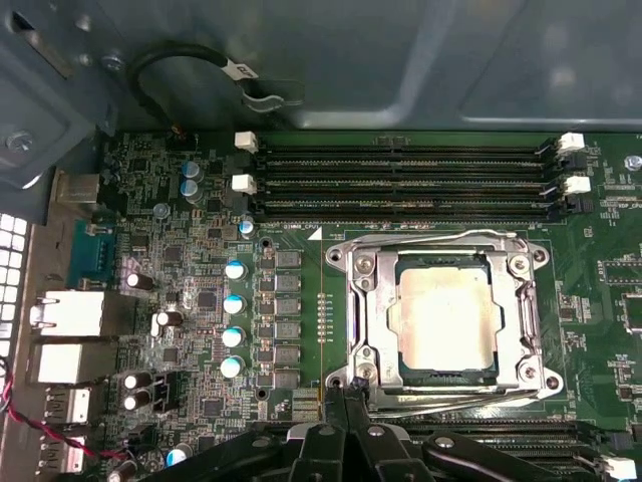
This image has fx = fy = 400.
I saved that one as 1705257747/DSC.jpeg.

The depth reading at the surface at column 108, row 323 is 0.16m.
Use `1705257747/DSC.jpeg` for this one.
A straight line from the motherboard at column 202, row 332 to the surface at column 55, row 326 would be 0.06m long.
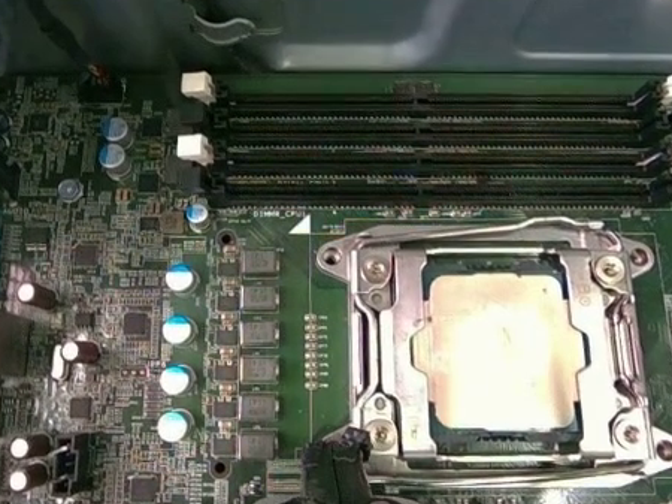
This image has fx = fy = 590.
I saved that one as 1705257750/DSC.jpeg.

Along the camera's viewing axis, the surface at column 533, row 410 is 0.17m out.
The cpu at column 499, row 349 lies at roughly 0.17m from the camera.
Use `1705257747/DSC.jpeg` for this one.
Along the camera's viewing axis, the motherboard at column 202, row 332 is 0.18m out.
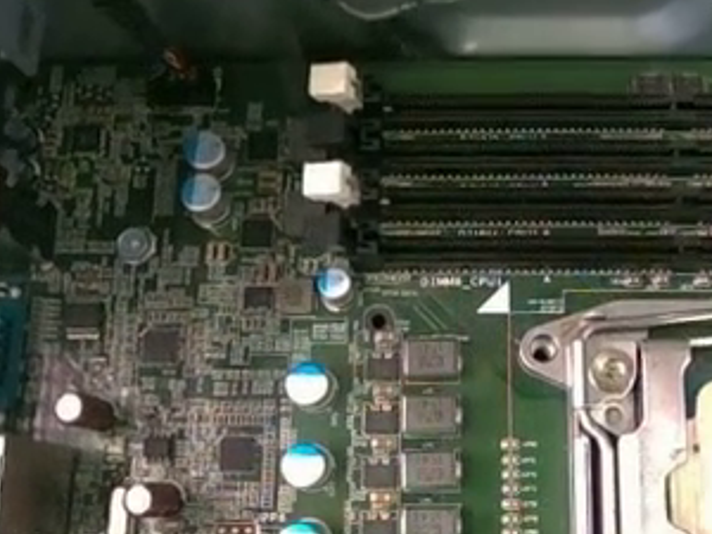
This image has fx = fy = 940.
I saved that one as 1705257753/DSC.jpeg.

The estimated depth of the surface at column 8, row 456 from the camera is 0.16m.
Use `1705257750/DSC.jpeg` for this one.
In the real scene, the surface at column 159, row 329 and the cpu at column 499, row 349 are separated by 0.10m, point to point.
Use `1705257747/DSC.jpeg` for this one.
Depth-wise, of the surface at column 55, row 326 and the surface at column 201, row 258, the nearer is the surface at column 55, row 326.
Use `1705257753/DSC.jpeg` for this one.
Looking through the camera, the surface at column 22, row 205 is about 0.19m away.
